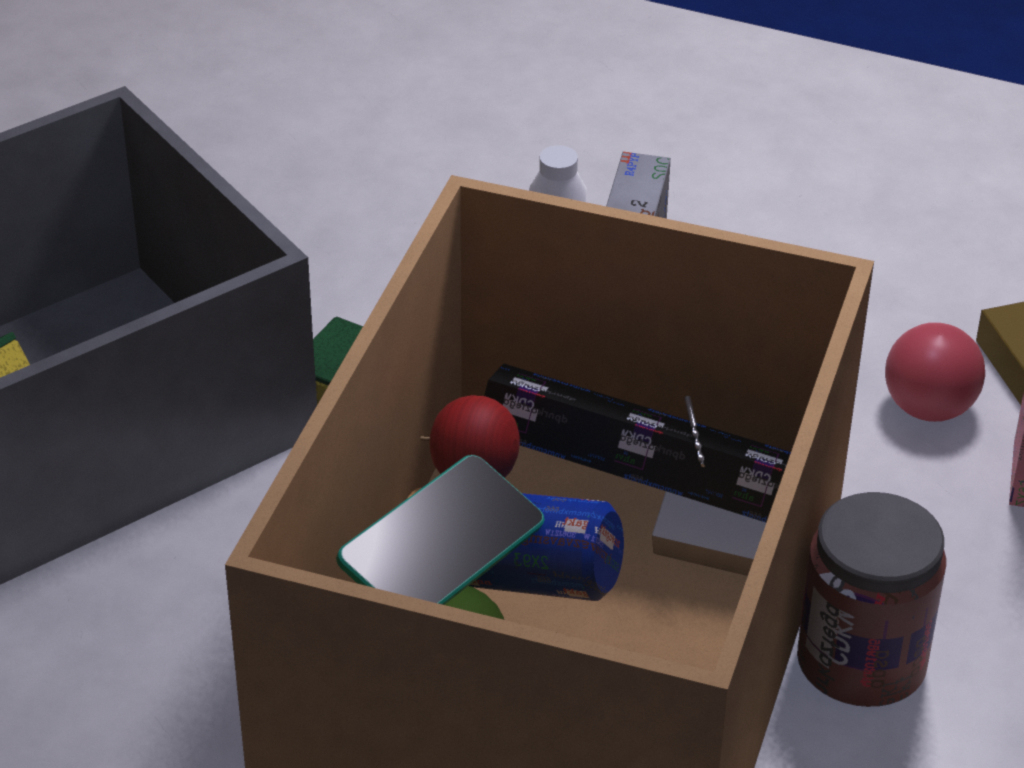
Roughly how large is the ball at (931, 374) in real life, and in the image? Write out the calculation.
True span ~ 7.2 cm
Endpoints: (900, 406), (969, 337)
Span in the image = sqrt((969 - 900)**2 + (406 - 337)**2) = 98 px
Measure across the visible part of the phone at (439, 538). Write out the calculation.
True span ~ 7.0 cm
Endpoints: (409, 497), (472, 582)
Span in the image = sqrt((472 - 409)**2 + (582 - 497)**2) = 106 px
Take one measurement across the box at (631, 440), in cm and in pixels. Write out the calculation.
True span ~ 5.4 cm
Endpoints: (620, 476), (642, 406)
Span in the image = sqrt((642 - 620)**2 + (476 - 406)**2) = 73 px
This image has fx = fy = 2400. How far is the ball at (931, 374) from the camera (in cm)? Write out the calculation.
Distance from the camera = focal length * true span / span in the image = 2400 * 7.2 / 98 = 176.3 cm
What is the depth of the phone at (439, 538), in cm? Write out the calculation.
Distance from the camera = focal length * true span / span in the image = 2400 * 7.0 / 106 = 158.5 cm
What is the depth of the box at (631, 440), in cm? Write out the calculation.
Distance from the camera = focal length * true span / span in the image = 2400 * 5.4 / 73 = 177.5 cm
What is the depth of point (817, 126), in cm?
210.3
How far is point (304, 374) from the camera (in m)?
1.751
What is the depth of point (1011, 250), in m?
1.974
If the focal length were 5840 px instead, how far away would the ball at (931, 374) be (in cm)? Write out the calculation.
Distance from the camera = focal length * true span / span in the image = 5840 * 7.2 / 98 = 429.1 cm
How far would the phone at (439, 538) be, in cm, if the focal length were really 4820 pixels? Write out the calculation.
Distance from the camera = focal length * true span / span in the image = 4820 * 7.0 / 106 = 318.3 cm
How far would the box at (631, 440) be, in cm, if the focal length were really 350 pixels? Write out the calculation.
Distance from the camera = focal length * true span / span in the image = 350 * 5.4 / 73 = 25.9 cm
